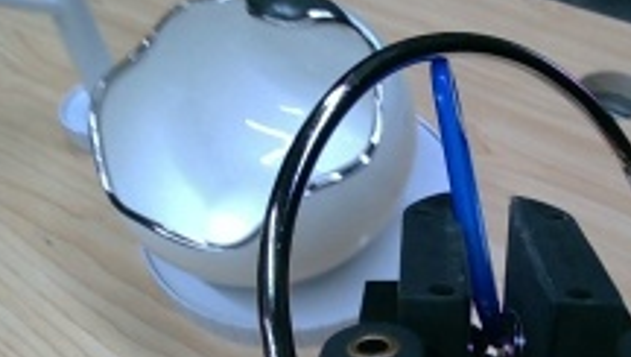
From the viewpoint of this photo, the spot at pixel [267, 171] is 9.9 in away.
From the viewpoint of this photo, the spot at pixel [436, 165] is 13.5 in away.
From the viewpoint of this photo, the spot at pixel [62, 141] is 16.2 in away.
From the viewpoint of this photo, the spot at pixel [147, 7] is 20.2 in away.
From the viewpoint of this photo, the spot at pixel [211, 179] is 10.1 in away.
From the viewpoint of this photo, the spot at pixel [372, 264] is 11.8 in away.
